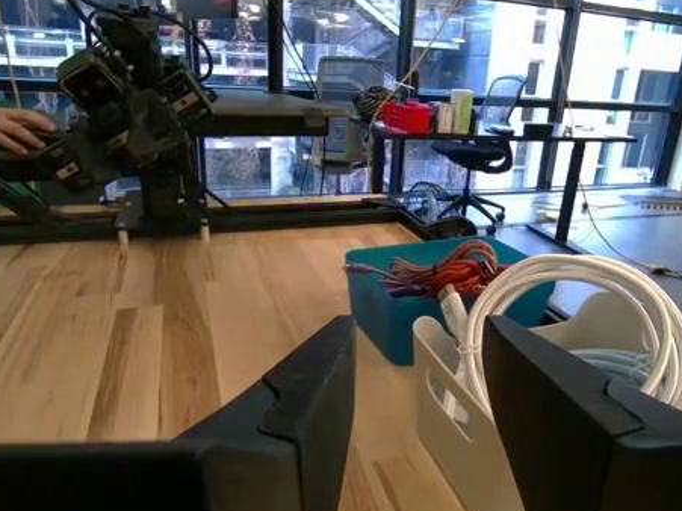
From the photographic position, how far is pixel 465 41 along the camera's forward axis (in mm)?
4080

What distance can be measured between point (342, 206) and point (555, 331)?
1.689 ft

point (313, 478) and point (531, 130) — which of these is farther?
point (531, 130)

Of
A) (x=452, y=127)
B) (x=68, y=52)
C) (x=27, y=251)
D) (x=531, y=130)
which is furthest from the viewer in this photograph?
(x=68, y=52)

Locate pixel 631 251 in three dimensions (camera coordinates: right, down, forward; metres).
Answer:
(1.979, -0.026, 3.174)

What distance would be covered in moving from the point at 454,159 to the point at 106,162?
2.95 meters

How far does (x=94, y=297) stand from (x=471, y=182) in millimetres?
3654

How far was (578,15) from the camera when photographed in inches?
163.89

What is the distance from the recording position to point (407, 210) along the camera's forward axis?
822 mm

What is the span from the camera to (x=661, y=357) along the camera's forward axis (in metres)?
0.27

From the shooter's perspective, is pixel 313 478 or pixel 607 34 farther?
pixel 607 34

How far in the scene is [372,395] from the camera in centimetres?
38.9

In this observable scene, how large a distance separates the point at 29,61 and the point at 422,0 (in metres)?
2.85

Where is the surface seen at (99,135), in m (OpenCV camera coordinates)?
(-0.251, -0.126, 0.527)

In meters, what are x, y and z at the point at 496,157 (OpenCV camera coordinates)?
(1.072, -0.670, 3.276)

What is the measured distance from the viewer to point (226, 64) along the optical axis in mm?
3422

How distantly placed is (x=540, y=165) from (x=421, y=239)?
422.6 cm

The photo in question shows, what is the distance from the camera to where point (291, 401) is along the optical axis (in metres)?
0.07

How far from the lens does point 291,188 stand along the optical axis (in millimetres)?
3683

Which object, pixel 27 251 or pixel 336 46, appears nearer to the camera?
pixel 27 251

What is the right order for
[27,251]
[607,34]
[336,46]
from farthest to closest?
[607,34] > [336,46] > [27,251]

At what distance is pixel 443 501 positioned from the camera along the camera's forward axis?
0.958ft

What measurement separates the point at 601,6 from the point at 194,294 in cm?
497.1
